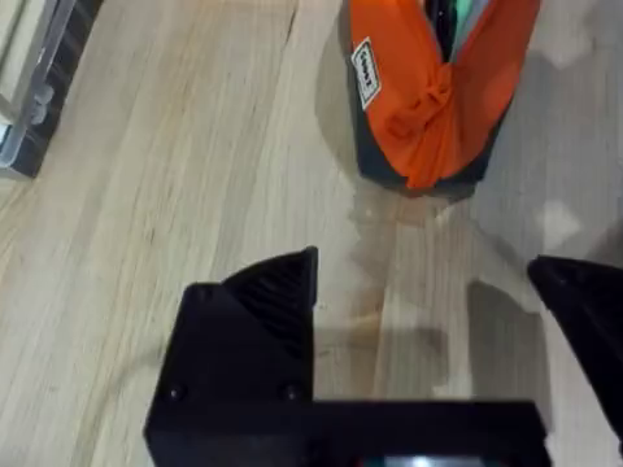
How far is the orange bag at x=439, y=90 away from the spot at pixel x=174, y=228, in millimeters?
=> roughly 173 millimeters
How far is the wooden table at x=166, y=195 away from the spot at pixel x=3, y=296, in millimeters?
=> roughly 111 millimeters
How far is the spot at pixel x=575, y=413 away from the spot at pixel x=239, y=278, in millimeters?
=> roughly 211 millimeters
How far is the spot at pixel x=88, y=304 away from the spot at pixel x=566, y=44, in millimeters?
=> roughly 358 millimeters
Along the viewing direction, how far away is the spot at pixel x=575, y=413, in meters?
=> roughly 0.258 meters
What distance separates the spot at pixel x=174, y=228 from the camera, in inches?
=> roughly 11.5 inches
